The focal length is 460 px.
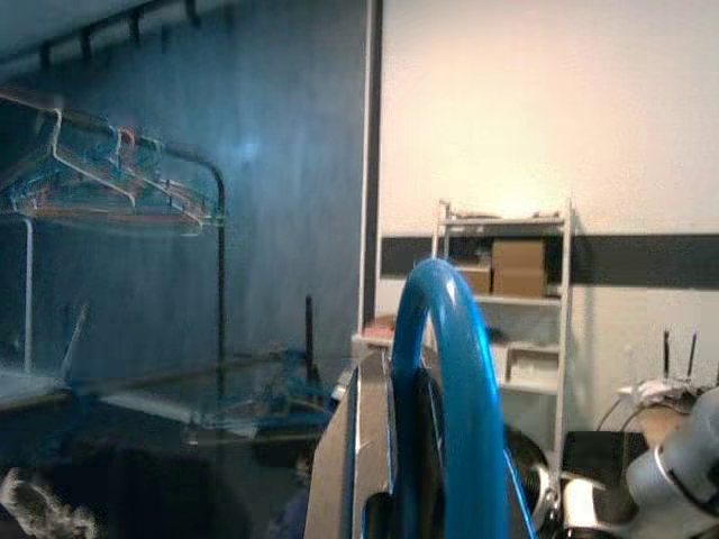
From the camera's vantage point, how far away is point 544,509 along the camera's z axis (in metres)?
0.450

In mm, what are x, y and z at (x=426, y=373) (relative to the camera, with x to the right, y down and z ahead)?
(12, 20, 86)

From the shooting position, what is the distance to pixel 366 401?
83mm

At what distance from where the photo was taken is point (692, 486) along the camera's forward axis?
0.362 m

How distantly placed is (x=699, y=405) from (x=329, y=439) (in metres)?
0.376

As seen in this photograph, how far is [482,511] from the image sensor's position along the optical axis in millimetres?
61

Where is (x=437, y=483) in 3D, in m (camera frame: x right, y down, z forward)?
(0.011, 0.033, 0.069)

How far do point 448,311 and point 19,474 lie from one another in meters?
0.666

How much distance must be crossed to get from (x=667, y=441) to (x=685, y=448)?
0.072ft

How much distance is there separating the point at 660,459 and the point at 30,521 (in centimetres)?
63.6

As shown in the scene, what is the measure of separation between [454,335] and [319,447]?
3.2 cm

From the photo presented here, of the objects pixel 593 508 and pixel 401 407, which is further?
pixel 593 508

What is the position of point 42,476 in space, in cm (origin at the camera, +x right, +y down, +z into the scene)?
(-39.1, 25.4, 55.4)

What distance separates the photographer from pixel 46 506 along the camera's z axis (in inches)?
20.47

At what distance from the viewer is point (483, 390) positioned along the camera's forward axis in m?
0.065

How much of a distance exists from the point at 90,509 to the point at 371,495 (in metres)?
0.691

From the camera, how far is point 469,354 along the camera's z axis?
0.067m

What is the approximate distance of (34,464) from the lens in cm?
56.6

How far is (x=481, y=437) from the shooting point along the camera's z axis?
0.207 ft
